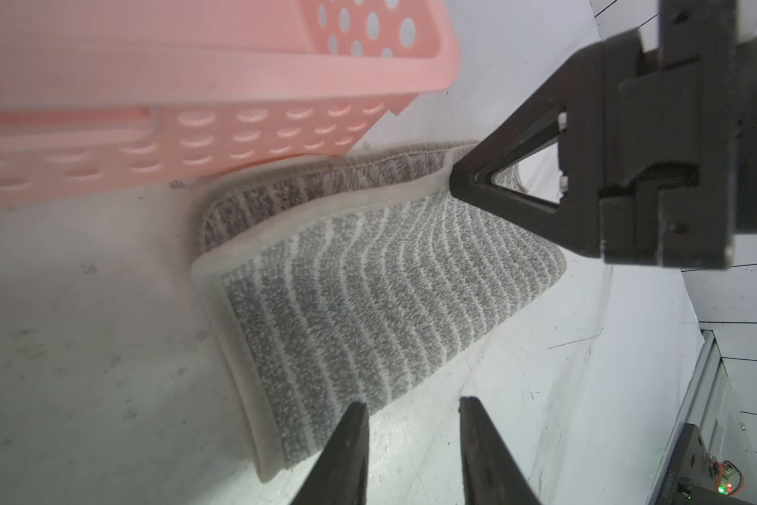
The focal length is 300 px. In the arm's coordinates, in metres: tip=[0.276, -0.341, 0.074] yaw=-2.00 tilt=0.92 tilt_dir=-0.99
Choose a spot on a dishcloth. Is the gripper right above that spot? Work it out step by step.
Dishcloth: pixel (378, 297)
Spot straight below the gripper: (400, 410)
Gap right in the image ≈ 0.017 m, ignoring height (the point only appears left of the landing spot because of the viewpoint)
Gap up in the image ≈ 0.037 m
Image right, in the arm's axes = (cos(yaw), sin(yaw)) = (cos(-2.00), sin(-2.00)) = (-0.416, -0.909)
Image up, in the arm's axes = (-sin(yaw), cos(yaw)) = (0.909, -0.416)
Move = gap right * image right + gap up * image up = 0.017 * (-0.416, -0.909) + 0.037 * (0.909, -0.416) = (0.027, -0.031) m
Goal = tip + move = (0.276, -0.341) + (0.027, -0.031) = (0.303, -0.372) m
Distance to move = sqrt(0.027^2 + (-0.031)^2) = 0.041 m
Lined up (within 0.02 m)? 0.041 >= 0.02, so no
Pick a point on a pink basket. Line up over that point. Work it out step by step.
Pink basket: pixel (192, 84)
Spot straight below the gripper: (400, 410)
Gap right in the image ≈ -0.066 m
Gap up in the image ≈ 0.069 m
Image right, in the arm's axes = (cos(yaw), sin(yaw)) = (cos(-2.00), sin(-2.00)) = (-0.416, -0.909)
Image up, in the arm's axes = (-sin(yaw), cos(yaw)) = (0.909, -0.416)
Move = gap right * image right + gap up * image up = -0.066 * (-0.416, -0.909) + 0.069 * (0.909, -0.416) = (0.090, 0.031) m
Goal = tip + move = (0.276, -0.341) + (0.090, 0.031) = (0.366, -0.310) m
Distance to move = sqrt(0.090^2 + 0.031^2) = 0.095 m
Already lined up (within 0.02 m)? 0.095 >= 0.02, so no
